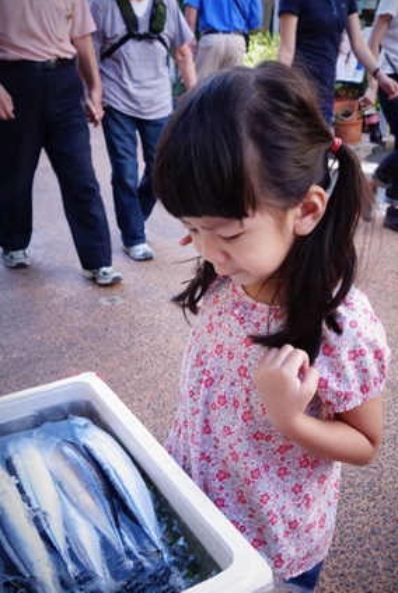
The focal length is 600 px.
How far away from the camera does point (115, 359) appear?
2.98 m

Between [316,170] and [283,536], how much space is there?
2.47 feet

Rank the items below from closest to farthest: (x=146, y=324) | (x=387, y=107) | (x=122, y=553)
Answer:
(x=122, y=553)
(x=146, y=324)
(x=387, y=107)

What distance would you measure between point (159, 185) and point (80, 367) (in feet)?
6.48

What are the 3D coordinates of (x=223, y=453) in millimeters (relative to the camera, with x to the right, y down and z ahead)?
(53, 337, 1280)

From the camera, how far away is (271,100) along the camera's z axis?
1.02m

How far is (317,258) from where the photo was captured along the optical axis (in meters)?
1.11

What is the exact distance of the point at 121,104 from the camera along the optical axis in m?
3.90

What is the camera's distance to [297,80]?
1095 millimetres

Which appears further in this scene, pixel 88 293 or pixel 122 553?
pixel 88 293

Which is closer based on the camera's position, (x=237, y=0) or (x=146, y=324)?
(x=146, y=324)

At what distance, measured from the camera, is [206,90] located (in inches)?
40.3

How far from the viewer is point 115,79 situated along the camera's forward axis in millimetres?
3894

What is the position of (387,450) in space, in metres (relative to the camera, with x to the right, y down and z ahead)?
(0.74, 0.61, 2.32)

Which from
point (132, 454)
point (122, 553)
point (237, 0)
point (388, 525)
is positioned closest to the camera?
point (122, 553)

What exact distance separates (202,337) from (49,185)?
529 cm

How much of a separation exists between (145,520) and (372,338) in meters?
0.54

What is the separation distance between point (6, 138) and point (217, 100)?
9.24 ft

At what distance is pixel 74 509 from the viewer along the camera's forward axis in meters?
1.11

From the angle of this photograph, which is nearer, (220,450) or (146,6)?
(220,450)

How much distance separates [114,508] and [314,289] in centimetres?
55

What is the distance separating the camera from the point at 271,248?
3.47ft

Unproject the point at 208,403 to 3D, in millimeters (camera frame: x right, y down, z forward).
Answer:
(20, 233, 1305)
